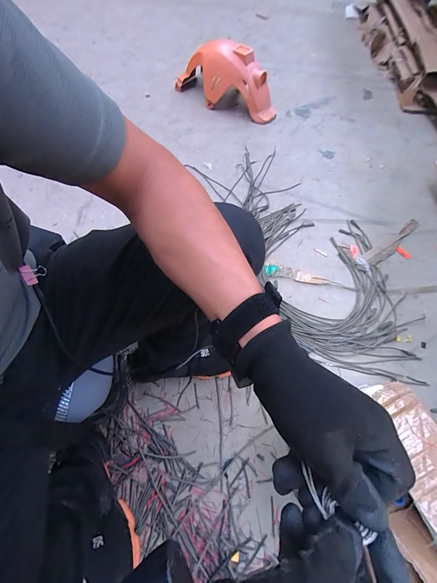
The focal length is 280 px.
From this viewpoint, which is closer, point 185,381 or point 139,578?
point 139,578

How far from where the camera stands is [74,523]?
388mm

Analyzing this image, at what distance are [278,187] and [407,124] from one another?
0.66 metres

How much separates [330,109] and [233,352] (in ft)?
4.44

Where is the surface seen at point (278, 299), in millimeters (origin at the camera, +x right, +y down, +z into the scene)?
(48, 6, 226)

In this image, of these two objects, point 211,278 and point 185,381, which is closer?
point 211,278

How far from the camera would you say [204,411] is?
653 millimetres

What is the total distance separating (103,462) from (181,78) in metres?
1.46

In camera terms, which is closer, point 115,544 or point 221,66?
point 115,544

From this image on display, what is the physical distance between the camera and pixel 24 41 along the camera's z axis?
16.7 cm

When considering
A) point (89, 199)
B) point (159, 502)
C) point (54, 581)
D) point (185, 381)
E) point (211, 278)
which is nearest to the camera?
point (211, 278)

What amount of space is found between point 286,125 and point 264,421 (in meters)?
1.12

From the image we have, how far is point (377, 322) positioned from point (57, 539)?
77.8 cm

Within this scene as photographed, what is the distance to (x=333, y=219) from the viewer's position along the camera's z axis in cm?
91.8

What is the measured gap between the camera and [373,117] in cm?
115.0

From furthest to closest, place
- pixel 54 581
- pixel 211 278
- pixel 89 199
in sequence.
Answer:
1. pixel 89 199
2. pixel 54 581
3. pixel 211 278

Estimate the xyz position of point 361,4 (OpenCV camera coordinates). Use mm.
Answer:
(824, -1659, 1606)

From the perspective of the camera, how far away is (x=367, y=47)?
139.6cm

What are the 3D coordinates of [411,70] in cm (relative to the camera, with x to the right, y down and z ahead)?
(82.6, -94.5, 119.0)

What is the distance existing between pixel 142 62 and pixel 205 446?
1729 mm

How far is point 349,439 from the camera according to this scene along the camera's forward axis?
18.4 cm

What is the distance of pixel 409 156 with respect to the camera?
40.07 inches

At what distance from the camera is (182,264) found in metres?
0.25
